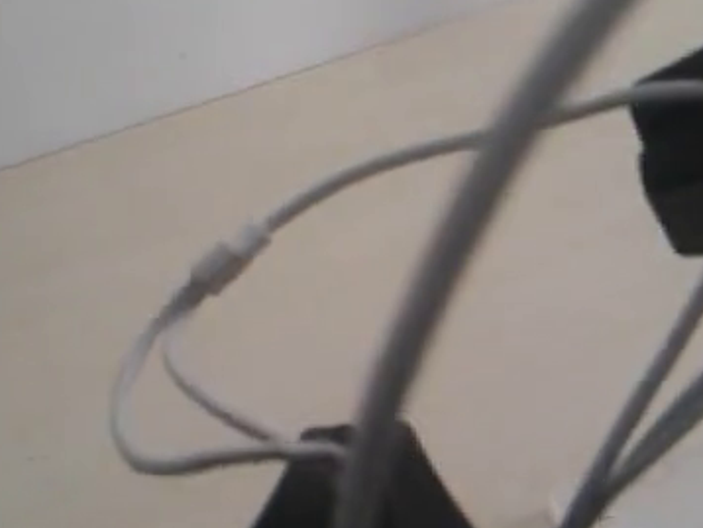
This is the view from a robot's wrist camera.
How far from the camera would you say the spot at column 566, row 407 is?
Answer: Around 47.1 centimeters.
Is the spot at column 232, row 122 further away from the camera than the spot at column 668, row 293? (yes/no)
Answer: Yes
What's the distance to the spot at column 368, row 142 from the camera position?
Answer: About 61.1 centimeters from the camera.
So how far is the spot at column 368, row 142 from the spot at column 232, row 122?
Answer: About 9.4 centimeters, straight-line.
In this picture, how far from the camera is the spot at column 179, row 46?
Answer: Maybe 62.1 centimeters.
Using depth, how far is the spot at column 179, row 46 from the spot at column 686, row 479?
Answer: It comes to 39.7 centimeters.
